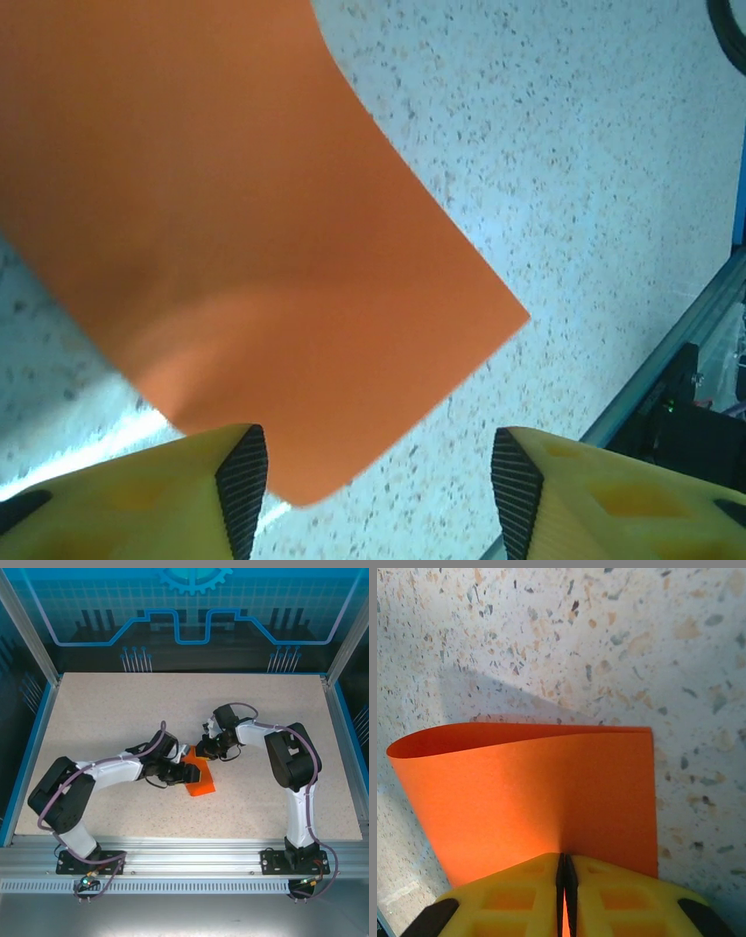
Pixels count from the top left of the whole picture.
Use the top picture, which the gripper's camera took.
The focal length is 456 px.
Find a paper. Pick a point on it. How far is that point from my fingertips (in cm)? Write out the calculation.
Where the fingertips would meet: pixel (378, 446), depth ≈ 9.3 cm
Paper: pixel (232, 233), depth ≈ 12.0 cm
Ahead = object depth - fingertip depth = 12.0 - 9.3 = 2.7 cm
Right of the fingertips ≈ -3.9 cm
Down from the fingertips ≈ -4.6 cm
Straight-line distance = √(ahead² + right² + down²) = √(2.7² + (-3.9)² + (-4.6)²) = 6.6 cm
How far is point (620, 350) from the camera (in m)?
0.323
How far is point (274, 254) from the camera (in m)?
0.128
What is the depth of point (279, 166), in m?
0.126
